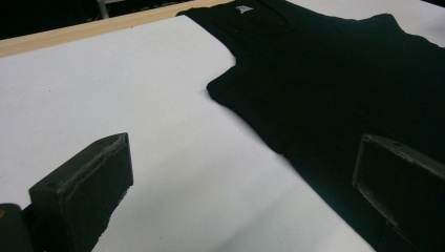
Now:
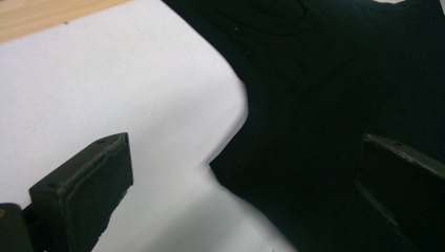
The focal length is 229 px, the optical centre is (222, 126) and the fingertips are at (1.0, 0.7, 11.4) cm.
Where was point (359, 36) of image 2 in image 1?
[325, 36]
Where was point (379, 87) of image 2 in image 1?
[332, 63]
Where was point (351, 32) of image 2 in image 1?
[318, 34]
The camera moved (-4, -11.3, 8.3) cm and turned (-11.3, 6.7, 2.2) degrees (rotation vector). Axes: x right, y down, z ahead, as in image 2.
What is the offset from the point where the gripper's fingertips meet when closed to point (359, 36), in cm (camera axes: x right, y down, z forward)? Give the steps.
Match in image 1: (325, 36)
Lens distortion: small
Without the rotation = (325, 36) rotated by (11.3, -6.7, -2.2) degrees = (299, -19)
Parallax in x = 299 - 359 = -60 px
Pixels from centre = 299 - 222 = 77 px
Depth = (focal length × move right - pixels from centre × move ahead) / parallax = (229 × (-4) - 77 × 8.3) / (-60) = (-916 - 639.1) / (-60) = -1555.1 / (-60) = 25.9 cm
Right of the camera ≈ 15.6 cm
Down from the camera ≈ -10.4 cm
From the fingertips = (right, down, depth) - fingertips = (15.6, -10.4, 25.9) - (1.0, 0.7, 11.4) = (14.6, -11.1, 14.5) cm
If I closed now, would that point be between the fingertips? no
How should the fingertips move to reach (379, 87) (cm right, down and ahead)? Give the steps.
Match in image 1: (332, 63)
Lens distortion: small
Without the rotation = (332, 63) rotated by (11.3, -6.7, -2.2) degrees = (304, 12)
Parallax in x = 304 - 379 = -75 px
Pixels from centre = 304 - 222 = 82 px
Depth = (focal length × move right - pixels from centre × move ahead) / parallax = (229 × (-4) - 82 × 8.3) / (-75) = (-916 - 680.6) / (-75) = -1596.6 / (-75) = 21.3 cm
Right of the camera ≈ 14.8 cm
Down from the camera ≈ -3.6 cm
From the fingertips = (right, down, depth) - fingertips = (14.8, -3.6, 21.3) - (1.0, 0.7, 11.4) = (13.8, -4.3, 9.9) cm
If I closed now, would that point be between the fingertips? no
